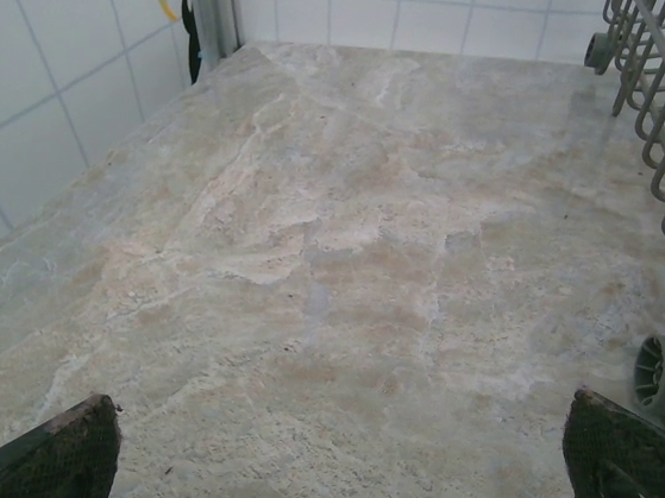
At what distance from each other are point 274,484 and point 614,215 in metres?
0.223

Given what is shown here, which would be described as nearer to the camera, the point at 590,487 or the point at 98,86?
the point at 590,487

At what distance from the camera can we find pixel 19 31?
30.4cm

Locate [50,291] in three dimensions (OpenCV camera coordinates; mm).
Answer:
(-132, 20, 217)

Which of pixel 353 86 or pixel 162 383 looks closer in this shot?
pixel 162 383

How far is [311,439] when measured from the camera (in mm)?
159

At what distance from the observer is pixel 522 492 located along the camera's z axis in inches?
5.64

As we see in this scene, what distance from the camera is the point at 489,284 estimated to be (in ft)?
0.704

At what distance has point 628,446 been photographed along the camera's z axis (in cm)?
7.4

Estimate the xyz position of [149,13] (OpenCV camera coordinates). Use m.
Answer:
(-0.166, -0.213, 0.424)

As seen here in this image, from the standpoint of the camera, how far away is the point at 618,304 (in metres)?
0.203

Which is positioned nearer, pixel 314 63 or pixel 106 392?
pixel 106 392

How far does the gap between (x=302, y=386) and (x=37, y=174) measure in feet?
0.902

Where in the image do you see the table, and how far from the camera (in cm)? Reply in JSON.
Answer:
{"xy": [313, 269], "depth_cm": 22.5}

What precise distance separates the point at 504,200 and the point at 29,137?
317mm

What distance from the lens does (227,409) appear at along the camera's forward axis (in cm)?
16.8

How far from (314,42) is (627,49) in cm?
30.8

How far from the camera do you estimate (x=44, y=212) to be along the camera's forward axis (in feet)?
0.871
